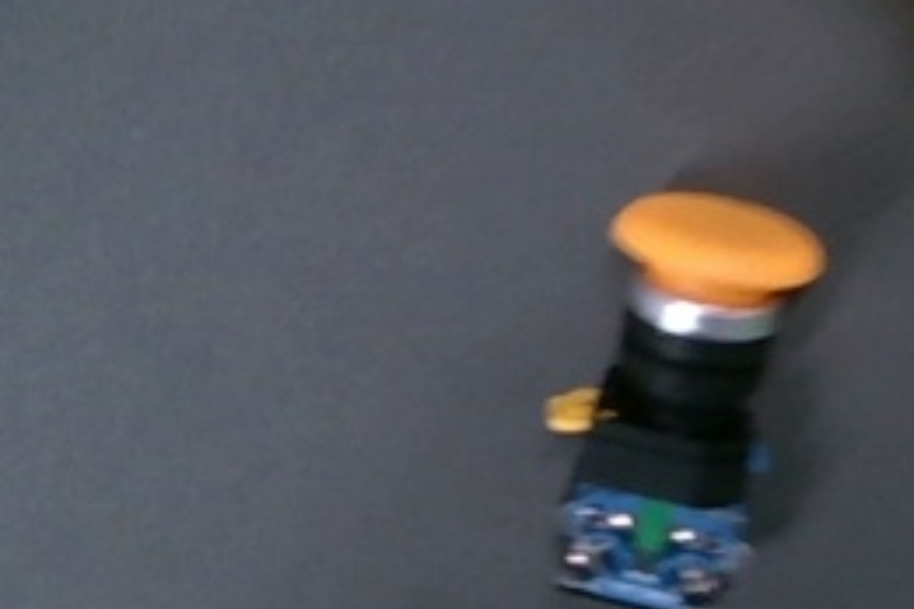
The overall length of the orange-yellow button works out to 3.9 centimetres.
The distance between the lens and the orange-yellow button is 24.4 centimetres.
